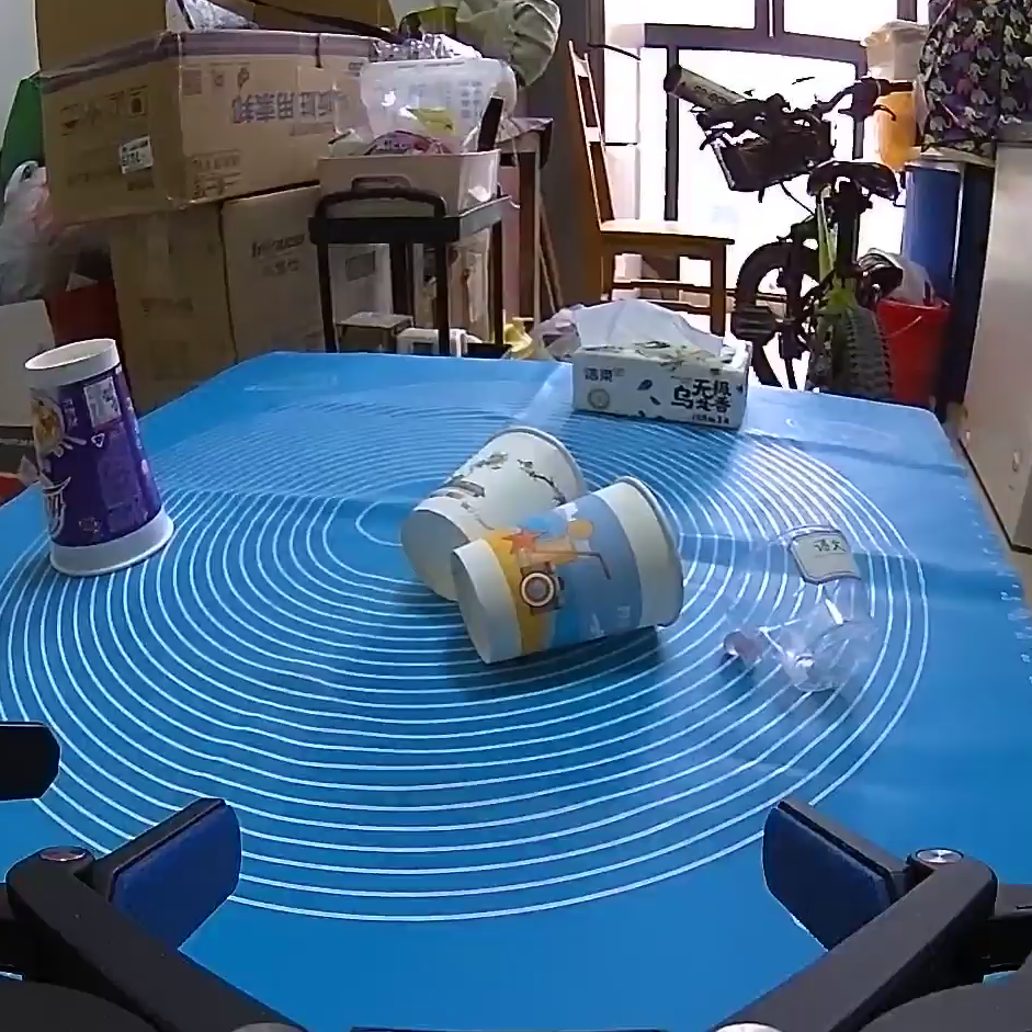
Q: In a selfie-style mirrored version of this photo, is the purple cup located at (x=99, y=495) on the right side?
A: yes
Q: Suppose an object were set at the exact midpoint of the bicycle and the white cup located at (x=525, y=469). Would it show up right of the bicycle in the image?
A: no
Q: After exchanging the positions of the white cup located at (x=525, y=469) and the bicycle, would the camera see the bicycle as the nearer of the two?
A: yes
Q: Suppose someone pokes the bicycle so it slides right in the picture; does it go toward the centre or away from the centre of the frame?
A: away from the centre
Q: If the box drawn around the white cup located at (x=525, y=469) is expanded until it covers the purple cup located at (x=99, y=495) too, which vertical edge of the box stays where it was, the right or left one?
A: right
